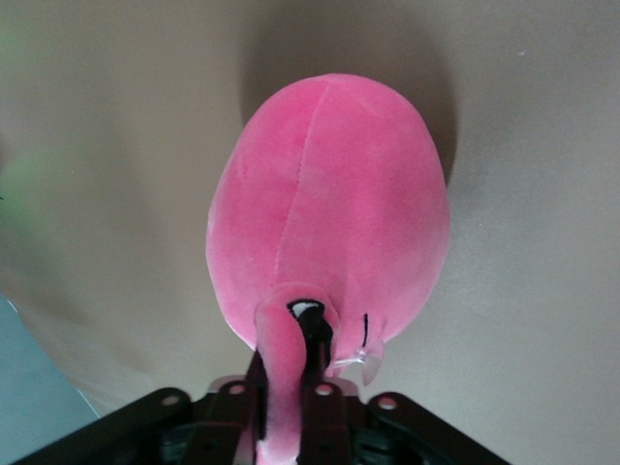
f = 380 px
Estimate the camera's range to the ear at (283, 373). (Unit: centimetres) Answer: Estimated at 13.0 cm.
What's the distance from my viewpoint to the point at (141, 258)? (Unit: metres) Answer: It's 0.448 m away.
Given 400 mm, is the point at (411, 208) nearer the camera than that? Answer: Yep.
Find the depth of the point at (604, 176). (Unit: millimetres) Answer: It's 207 mm away.
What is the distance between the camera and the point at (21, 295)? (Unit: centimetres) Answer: I'd estimate 69.3 cm.
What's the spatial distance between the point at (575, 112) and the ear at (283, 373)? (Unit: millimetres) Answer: Estimated: 196 mm.
